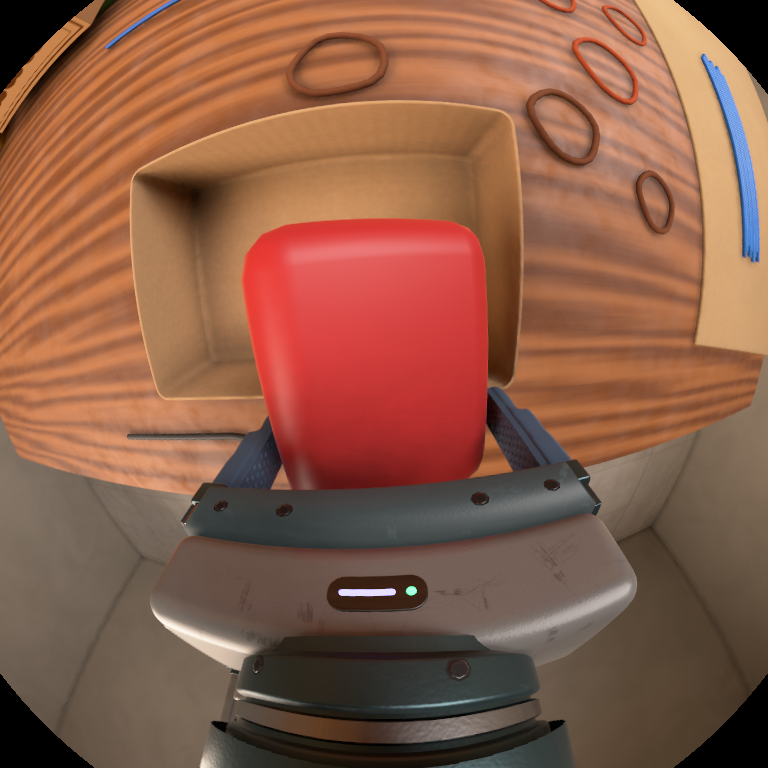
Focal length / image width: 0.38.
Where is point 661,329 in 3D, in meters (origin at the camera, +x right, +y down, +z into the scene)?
(0.347, -0.068, 0.239)

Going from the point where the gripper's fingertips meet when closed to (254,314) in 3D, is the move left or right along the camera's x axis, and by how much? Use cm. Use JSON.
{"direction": "left", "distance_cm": 4.3}

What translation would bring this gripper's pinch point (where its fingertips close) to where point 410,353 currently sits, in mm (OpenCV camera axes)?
(7, -27, -62)

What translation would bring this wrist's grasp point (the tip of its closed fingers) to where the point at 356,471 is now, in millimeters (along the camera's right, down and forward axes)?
(-12, 17, -57)

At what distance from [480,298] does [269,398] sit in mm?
88

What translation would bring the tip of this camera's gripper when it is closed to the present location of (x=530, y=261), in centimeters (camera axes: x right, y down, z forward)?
(13.1, -12.7, 6.0)

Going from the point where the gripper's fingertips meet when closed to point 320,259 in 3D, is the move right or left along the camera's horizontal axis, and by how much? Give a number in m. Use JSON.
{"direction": "left", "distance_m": 0.021}

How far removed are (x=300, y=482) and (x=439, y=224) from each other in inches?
4.45

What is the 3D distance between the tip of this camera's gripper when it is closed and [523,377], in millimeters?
173

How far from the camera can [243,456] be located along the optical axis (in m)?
0.114

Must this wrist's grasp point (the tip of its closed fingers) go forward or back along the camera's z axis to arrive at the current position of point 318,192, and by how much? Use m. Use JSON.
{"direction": "forward", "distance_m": 0.037}

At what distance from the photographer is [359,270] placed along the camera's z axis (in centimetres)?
8.6

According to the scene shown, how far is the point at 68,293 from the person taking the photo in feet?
0.718

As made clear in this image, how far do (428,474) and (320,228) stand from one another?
0.105 metres

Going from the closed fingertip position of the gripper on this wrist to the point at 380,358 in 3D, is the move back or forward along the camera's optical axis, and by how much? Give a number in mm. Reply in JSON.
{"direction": "back", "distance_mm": 66}

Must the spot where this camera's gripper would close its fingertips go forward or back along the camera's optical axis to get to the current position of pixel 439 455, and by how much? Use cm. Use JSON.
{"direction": "back", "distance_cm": 4.3}

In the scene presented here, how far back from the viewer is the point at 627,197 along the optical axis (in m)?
0.185

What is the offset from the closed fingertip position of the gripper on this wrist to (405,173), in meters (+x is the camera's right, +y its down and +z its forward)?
(0.016, -0.189, 0.031)

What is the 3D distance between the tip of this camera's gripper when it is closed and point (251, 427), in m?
0.196

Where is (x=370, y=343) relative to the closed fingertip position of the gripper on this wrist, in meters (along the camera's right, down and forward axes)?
(-0.006, -0.029, -0.069)
